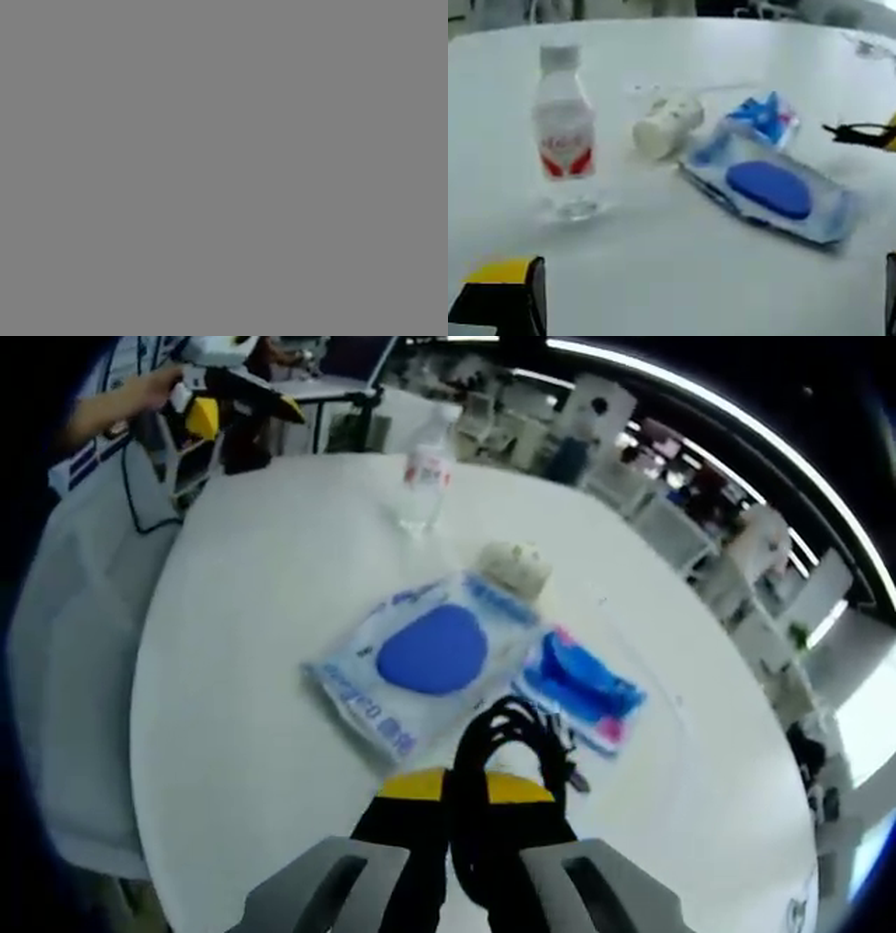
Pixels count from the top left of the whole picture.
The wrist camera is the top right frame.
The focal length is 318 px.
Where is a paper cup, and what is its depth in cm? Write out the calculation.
Position in the image: (668, 124)
Endpoints: (640, 151), (700, 101)
Size in pixels = sqrt((700 - 640)^2 + (151 - 101)^2) = 78 px
Real size ≈ 10.3 cm
Distance from the camera = focal length * real size / size in pixels = 318 * 10.3 / 78 = 42.0 cm
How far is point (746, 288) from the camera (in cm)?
25.6
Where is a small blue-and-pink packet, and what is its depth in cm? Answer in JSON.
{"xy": [765, 115], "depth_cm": 50.0}
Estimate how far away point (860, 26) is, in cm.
245.2
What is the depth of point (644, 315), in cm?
22.1
